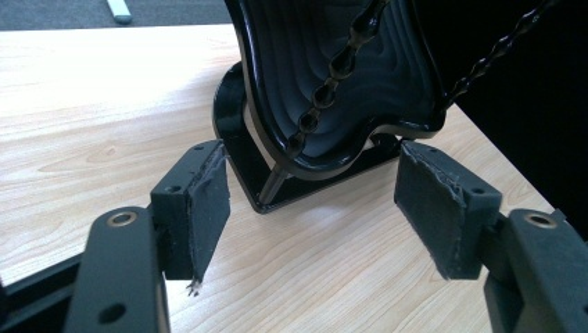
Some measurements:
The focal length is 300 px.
how far away is the spot at pixel (x=447, y=217) from the spot at pixel (x=96, y=70)
I need it in centimeters.
Answer:
43
What's the distance to the spot at pixel (x=96, y=70) from the camera position in centimeters?
Answer:
37
The spot at pixel (x=401, y=57) is how far from the camera in centimeters?
Answer:
38
distance the spot at pixel (x=401, y=57) and the spot at pixel (x=35, y=110)
I need it in centimeters.
Answer:
43
depth of the spot at pixel (x=35, y=110)
I need it in centimeters.
Answer:
32
does the spot at pixel (x=388, y=229) exceed 61 cm in distance from the camera
(Y/N)
Answer:
N
